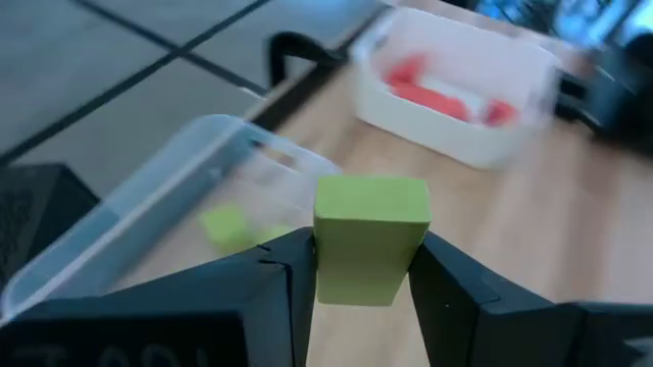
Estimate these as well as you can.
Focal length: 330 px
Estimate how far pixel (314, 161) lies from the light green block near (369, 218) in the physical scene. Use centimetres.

About 18.7 centimetres.

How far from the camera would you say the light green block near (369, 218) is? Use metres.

Its depth is about 0.083 metres.

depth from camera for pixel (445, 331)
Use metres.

Approximately 0.075 metres.

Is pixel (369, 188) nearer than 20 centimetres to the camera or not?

yes

